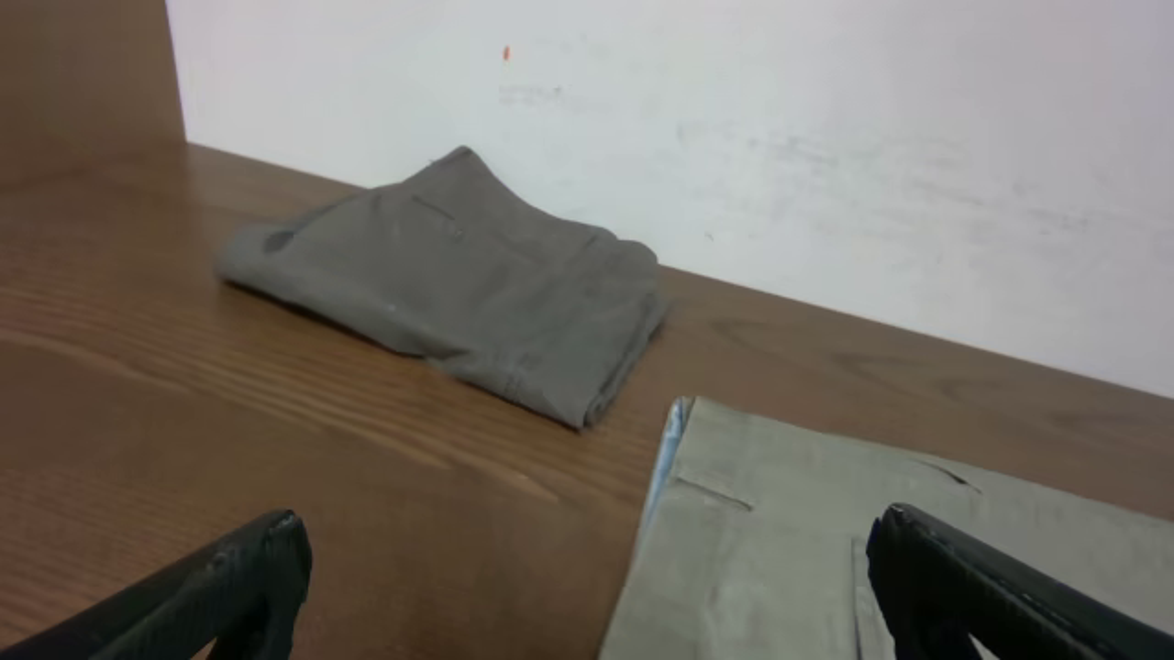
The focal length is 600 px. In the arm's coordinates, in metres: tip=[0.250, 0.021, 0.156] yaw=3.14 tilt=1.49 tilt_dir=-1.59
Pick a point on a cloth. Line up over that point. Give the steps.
Cloth: at (490, 286)
Going straight down, the gripper lands: below the picture
Gap right in the picture ≈ -0.045 m
Gap up in the picture ≈ 0.335 m
Picture right, in the arm's axes = (cos(yaw), sin(yaw)) = (cos(3.14), sin(3.14)) = (-1.000, 0.002)
Picture up, in the arm's axes = (-sin(yaw), cos(yaw)) = (-0.002, -1.000)
Move = gap right × picture right + gap up × picture up = -0.045 × (-1.000, 0.002) + 0.335 × (-0.002, -1.000) = (0.044, -0.335) m
New position = tip + move = (0.250, 0.021) + (0.044, -0.335) = (0.294, -0.314) m
Distance to move = √(0.044² + (-0.335)²) = 0.338 m
Lined up before the move (within 0.02 m)? 0.338 ≥ 0.02, so no
